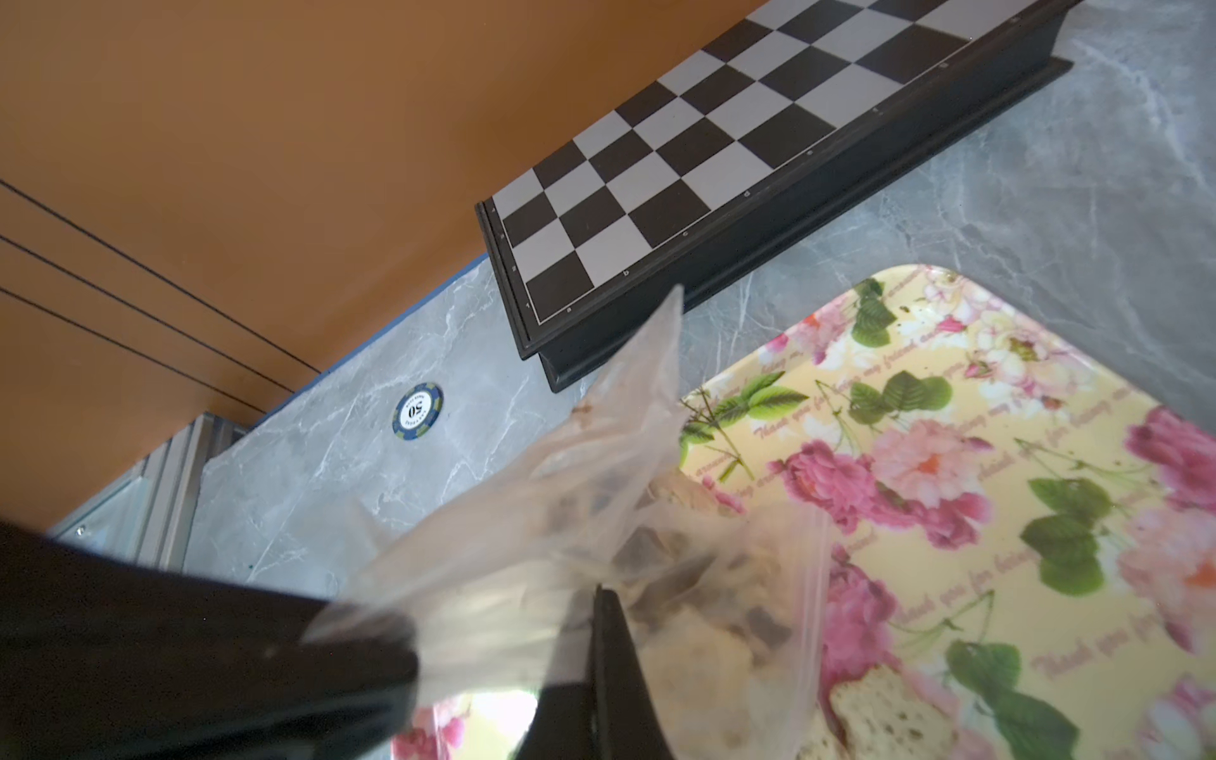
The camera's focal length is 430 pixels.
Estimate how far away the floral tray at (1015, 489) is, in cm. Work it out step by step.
Real span ≈ 14.8 cm
Edge pixels: (948, 271), (948, 715)
Span in the image = 715 − 271 = 444 px
Depth = focal length × real span / span in the image = 430 × 14.8 / 444 = 14.3 cm
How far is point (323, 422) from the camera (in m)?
0.332
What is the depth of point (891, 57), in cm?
22.1
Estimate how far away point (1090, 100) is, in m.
0.206
